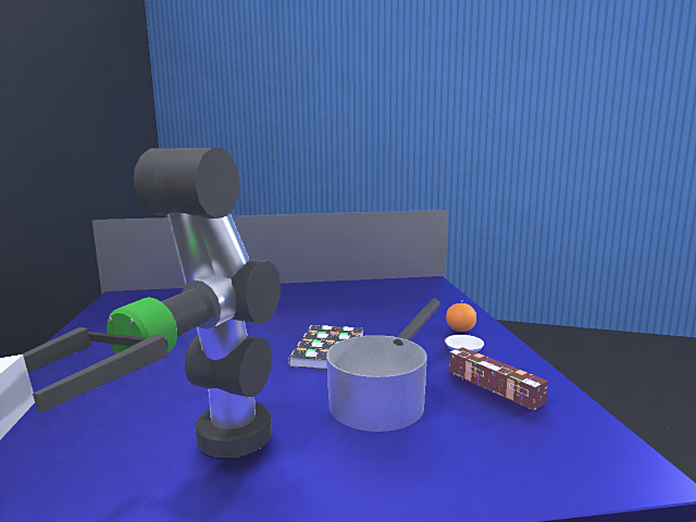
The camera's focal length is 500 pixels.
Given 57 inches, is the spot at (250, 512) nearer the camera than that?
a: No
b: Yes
b
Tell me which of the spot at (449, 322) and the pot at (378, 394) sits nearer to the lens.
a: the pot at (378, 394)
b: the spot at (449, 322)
a
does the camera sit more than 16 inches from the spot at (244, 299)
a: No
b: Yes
b
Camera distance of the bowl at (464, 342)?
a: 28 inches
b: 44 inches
b
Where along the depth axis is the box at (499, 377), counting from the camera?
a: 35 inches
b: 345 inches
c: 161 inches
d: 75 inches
a
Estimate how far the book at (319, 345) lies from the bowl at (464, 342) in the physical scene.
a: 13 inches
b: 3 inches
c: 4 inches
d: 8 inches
a
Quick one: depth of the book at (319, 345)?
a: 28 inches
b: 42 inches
b
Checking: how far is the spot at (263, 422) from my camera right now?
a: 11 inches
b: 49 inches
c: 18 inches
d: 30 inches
d
